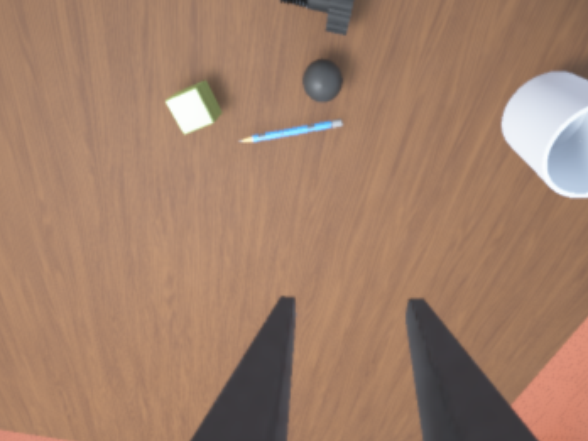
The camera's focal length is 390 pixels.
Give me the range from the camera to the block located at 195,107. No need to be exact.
41 cm

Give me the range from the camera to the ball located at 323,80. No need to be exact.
38 cm

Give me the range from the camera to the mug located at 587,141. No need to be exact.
39 cm

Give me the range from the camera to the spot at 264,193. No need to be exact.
49 cm

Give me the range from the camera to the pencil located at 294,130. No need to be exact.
44 cm

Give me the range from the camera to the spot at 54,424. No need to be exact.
85 cm

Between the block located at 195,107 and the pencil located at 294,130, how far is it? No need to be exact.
11 cm

